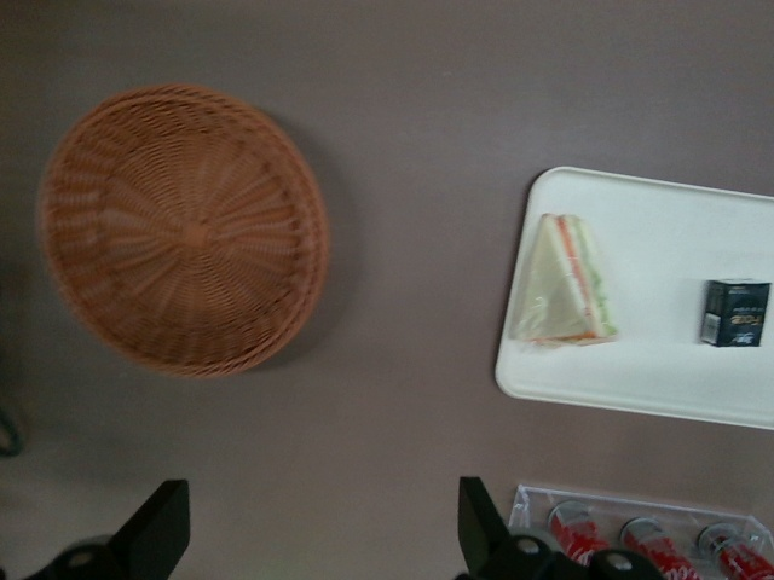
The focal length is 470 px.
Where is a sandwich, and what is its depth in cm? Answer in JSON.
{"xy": [562, 301], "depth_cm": 53.3}
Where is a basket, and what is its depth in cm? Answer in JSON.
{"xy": [184, 224], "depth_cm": 50.8}
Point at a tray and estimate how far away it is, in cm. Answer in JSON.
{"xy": [668, 236], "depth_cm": 51.8}
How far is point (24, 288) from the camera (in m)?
0.536
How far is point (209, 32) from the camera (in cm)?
47.7
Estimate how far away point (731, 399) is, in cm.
55.9
